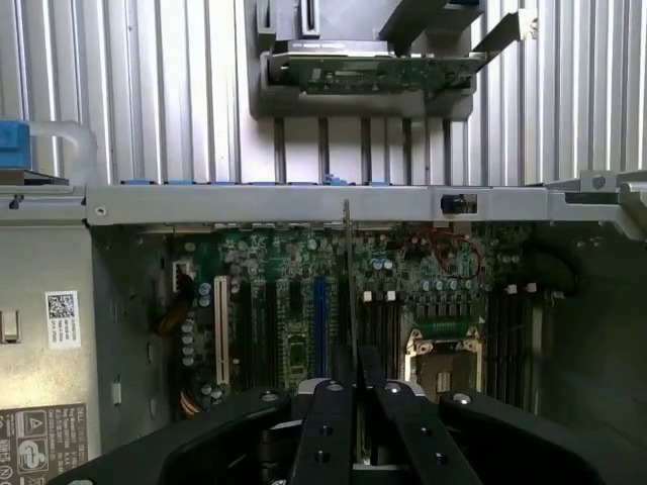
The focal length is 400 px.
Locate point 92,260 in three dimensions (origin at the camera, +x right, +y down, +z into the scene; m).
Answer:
(-0.104, 0.006, 0.178)

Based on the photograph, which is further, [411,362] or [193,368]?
[411,362]

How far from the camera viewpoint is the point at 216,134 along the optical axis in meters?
0.346

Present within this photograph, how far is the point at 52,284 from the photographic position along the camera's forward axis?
0.174 m

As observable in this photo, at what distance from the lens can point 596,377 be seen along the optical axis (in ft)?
1.027

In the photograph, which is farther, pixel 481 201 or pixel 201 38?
pixel 201 38

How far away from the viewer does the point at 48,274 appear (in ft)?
0.569

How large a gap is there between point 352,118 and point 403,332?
0.663ft

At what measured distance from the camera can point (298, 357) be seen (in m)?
0.348

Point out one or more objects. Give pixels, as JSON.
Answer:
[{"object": "ram", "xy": [351, 273]}]

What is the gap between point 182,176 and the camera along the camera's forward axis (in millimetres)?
343

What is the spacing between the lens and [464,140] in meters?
0.387

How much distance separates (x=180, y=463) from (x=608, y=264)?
1.091ft

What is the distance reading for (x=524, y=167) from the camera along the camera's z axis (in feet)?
1.314

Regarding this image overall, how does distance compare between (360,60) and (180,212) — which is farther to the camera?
(360,60)

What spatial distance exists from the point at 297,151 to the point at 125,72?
0.157m

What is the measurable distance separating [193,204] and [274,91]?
6.75 inches

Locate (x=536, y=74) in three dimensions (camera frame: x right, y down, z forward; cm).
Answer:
(21.7, -17.6, 39.9)
